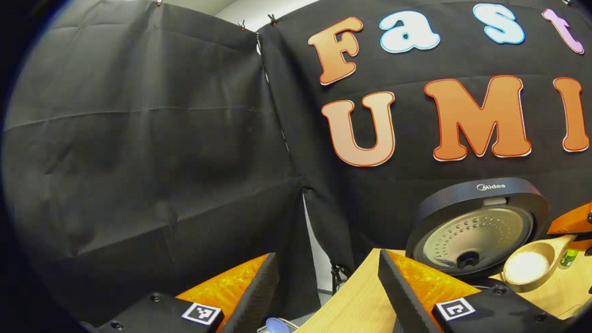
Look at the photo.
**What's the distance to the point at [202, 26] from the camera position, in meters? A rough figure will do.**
About 0.70 meters.

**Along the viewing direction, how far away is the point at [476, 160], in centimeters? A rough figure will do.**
The depth is 53 centimeters.

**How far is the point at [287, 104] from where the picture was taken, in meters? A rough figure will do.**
1.04 meters or so.

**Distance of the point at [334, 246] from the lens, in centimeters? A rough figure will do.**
It's roughly 111 centimeters from the lens.

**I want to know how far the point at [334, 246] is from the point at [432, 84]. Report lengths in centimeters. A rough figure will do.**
The distance is about 101 centimeters.

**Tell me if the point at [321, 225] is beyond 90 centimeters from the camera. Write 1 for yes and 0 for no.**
1

